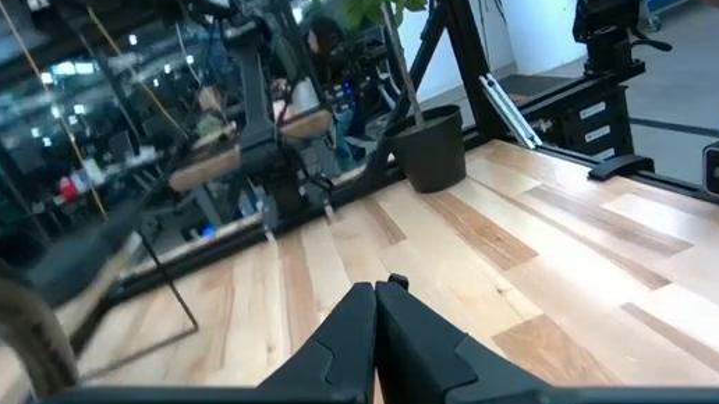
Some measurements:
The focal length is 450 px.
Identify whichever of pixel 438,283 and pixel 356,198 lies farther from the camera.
pixel 356,198
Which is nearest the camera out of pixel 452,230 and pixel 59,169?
pixel 452,230
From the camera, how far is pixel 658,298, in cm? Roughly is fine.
33 cm
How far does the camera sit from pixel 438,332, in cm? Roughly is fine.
7 cm
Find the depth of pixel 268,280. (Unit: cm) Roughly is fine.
61 cm
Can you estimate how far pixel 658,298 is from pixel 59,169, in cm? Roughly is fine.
458 cm
